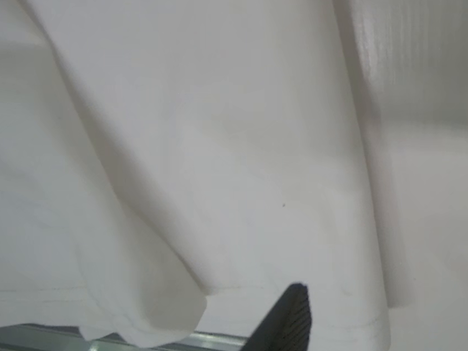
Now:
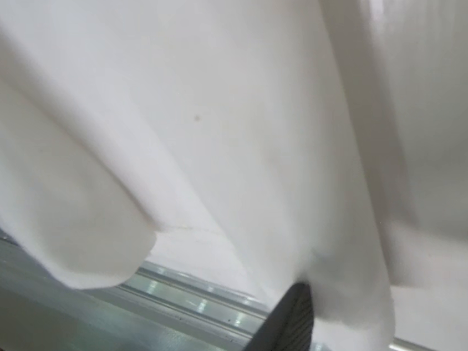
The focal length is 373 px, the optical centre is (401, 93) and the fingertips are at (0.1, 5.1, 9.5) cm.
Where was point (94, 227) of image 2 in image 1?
[166, 294]
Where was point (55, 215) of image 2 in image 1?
[153, 287]
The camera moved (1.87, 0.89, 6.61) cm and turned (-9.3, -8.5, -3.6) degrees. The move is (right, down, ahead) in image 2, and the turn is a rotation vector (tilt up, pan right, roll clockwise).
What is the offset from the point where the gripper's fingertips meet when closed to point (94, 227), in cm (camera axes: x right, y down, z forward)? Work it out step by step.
In image 1: (166, 294)
Lens distortion: small
Without the rotation = (166, 294) rotated by (9.3, 8.5, 3.6) degrees = (240, 199)
Parallax in x = 240 - 94 = 146 px
Pixels from centre = 240 - 401 = -161 px
Depth = (focal length * move right - pixels from centre * move ahead) / parallax = (373 * 1.87 - (-161) * 6.61) / 146 = (697.51 - (-1064.21)) / 146 = 1761.72 / 146 = 12.1 cm
Right of the camera: about -10.0 cm
Down from the camera: about 4.1 cm
Offset = (right, down, depth) - fingertips = (-10.0, 4.1, 12.1) - (0.1, 5.1, 9.5) = (-10.1, -1.0, 2.6) cm
If I closed now, would that point be between the fingertips? no
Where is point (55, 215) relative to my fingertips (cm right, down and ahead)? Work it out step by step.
In image 1: (153, 287)
Lens distortion: small
Without the rotation = (153, 287) rotated by (9.3, 8.5, 3.6) degrees = (230, 192)
Parallax in x = 230 - 55 = 175 px
Pixels from centre = 230 - 401 = -171 px
Depth = (focal length * move right - pixels from centre * move ahead) / parallax = (373 * 1.87 - (-171) * 6.61) / 175 = (697.51 - (-1130.31)) / 175 = 1827.82 / 175 = 10.4 cm
Right of the camera: about -9.7 cm
Down from the camera: about 3.2 cm
Offset = (right, down, depth) - fingertips = (-9.7, 3.2, 10.4) - (0.1, 5.1, 9.5) = (-9.8, -1.9, 0.9) cm
If I closed now, would that point be between the fingertips? no
